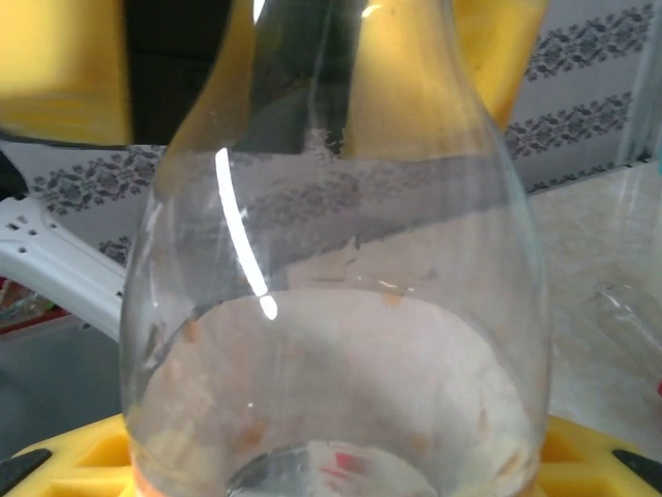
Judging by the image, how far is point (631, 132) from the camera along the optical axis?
72.6cm

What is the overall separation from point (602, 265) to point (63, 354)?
0.799 metres

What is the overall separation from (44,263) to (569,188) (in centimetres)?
74.1

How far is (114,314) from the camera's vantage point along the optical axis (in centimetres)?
37.4

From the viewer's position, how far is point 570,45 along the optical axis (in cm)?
62.7

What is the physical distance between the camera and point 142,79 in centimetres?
11.0

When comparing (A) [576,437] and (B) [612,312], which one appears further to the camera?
(B) [612,312]

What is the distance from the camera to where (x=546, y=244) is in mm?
592

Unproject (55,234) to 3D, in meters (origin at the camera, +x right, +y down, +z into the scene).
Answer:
(-0.252, -0.017, 0.368)

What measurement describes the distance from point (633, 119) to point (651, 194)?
17.5 centimetres

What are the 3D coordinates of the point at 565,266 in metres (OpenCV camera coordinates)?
(0.320, 0.019, 0.552)

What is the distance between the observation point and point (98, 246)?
676mm

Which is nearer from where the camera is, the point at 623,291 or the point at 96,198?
the point at 623,291

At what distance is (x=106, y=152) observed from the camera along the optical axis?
1.934 ft

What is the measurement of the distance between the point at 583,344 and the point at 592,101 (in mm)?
461

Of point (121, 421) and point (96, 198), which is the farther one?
point (96, 198)

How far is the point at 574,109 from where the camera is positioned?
0.693 m
